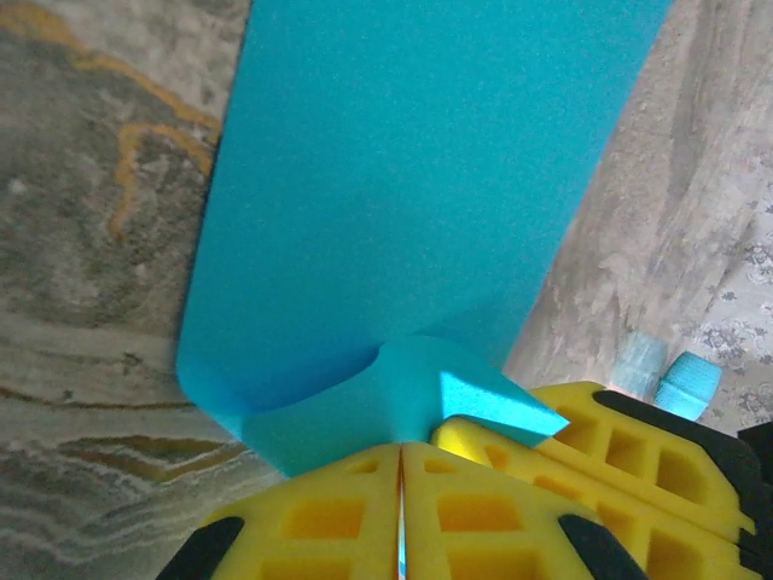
**My camera shows the part-folded turquoise paper at (412, 145); should I move up or down in this frame to point straight at it?**
Up.

**Depth estimate for the part-folded turquoise paper at (412, 145), please. No need to be exact.**
Roughly 3 inches.

